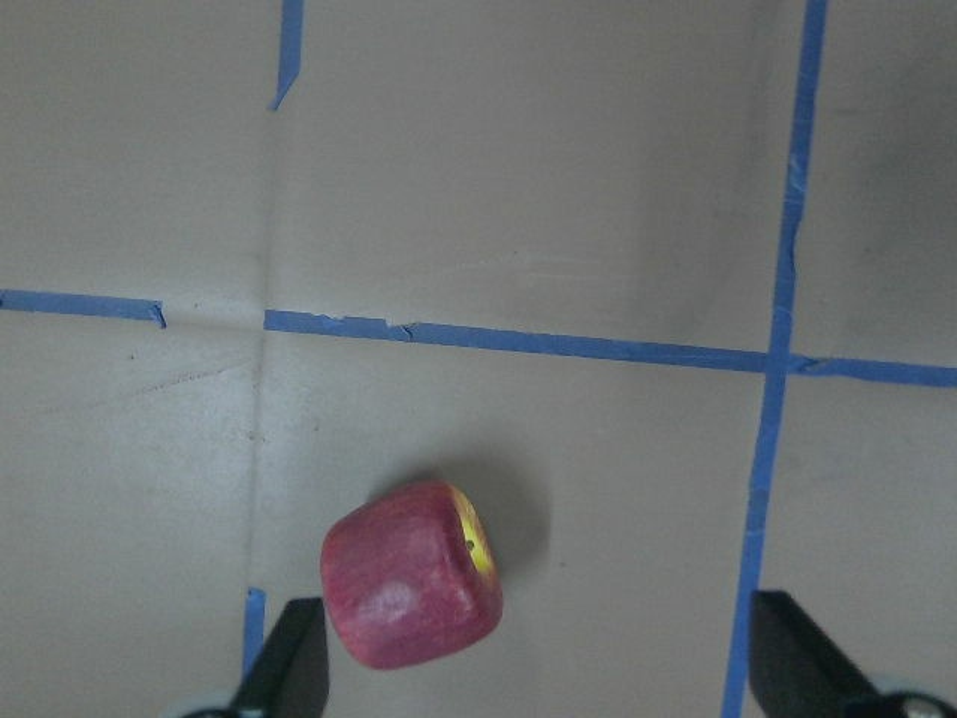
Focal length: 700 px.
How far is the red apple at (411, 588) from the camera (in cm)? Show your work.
Real size ≈ 6.9 cm
Endpoints: (381, 498), (434, 657)
Size in pixels = sqrt((434 - 381)^2 + (657 - 498)^2) = 168 px
Depth = focal length * real size / size in pixels = 700 * 6.9 / 168 = 28.8 cm
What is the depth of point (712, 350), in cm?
33.4
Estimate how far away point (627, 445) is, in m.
0.340
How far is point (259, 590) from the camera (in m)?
0.353
